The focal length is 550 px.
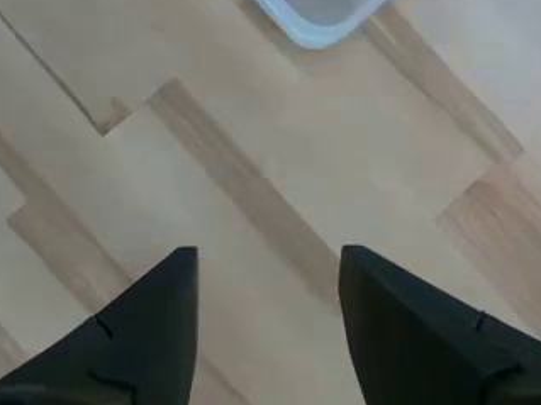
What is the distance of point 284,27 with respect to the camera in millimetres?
258

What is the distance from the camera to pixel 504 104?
26.6 centimetres

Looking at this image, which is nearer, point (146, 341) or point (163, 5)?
point (146, 341)

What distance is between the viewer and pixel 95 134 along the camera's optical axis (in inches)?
9.65

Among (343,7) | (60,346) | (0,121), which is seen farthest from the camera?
(343,7)

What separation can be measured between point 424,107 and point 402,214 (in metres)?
0.05

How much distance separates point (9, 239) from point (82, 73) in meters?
0.08

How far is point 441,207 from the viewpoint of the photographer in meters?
0.26

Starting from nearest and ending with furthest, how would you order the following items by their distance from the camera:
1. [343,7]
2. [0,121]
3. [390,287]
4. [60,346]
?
[60,346] < [390,287] < [0,121] < [343,7]

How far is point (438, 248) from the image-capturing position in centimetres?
25.7

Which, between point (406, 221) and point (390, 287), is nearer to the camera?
point (390, 287)

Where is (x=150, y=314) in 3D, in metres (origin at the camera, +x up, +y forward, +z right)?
(-0.015, 0.073, -0.016)

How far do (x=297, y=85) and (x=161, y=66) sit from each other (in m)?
0.06

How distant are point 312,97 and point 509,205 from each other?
0.10 metres

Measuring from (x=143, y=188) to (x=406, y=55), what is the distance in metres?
0.14

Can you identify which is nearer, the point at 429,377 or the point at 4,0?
the point at 429,377

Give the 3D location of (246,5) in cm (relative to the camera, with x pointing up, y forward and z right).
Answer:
(9.3, 25.7, -1.2)

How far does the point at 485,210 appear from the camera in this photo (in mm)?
261

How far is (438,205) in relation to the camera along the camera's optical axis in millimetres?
259

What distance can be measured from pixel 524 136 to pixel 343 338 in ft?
0.42

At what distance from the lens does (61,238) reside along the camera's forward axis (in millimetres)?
240

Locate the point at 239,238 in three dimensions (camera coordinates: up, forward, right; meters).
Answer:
(-0.016, 0.248, -0.014)

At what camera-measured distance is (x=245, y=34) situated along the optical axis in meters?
0.26
